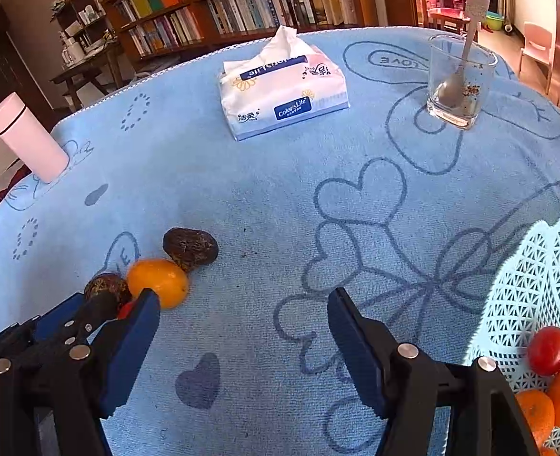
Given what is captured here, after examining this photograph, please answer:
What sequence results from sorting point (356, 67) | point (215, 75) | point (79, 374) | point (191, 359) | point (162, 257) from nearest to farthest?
point (79, 374), point (191, 359), point (162, 257), point (356, 67), point (215, 75)

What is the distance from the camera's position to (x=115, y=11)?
1332 mm

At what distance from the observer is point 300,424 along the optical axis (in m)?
0.135

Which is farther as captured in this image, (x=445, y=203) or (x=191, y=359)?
(x=445, y=203)

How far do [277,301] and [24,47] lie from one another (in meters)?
5.344

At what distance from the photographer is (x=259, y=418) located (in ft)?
0.463

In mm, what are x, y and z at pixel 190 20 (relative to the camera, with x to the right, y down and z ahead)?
(-449, -1129, 1243)

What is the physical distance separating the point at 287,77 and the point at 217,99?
0.408ft

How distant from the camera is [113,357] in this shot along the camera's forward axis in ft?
0.220

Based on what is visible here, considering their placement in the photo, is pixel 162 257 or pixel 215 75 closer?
pixel 162 257

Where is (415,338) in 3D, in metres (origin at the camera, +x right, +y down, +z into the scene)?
(0.080, 0.063, 0.148)

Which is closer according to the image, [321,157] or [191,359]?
[191,359]

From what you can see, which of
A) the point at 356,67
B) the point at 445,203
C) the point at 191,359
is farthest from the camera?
the point at 356,67

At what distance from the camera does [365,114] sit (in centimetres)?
27.1

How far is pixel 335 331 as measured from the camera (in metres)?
0.110

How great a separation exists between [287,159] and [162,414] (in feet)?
0.731

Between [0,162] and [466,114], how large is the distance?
385.0 cm

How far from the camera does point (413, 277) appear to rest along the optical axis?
17.0 centimetres

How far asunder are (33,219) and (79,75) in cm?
298.5

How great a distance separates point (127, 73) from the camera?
170.8cm

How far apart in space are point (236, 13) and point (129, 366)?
149.9cm

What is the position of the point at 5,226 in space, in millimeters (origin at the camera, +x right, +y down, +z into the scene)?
(-398, 2, 288)

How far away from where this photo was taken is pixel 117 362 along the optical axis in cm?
6.8
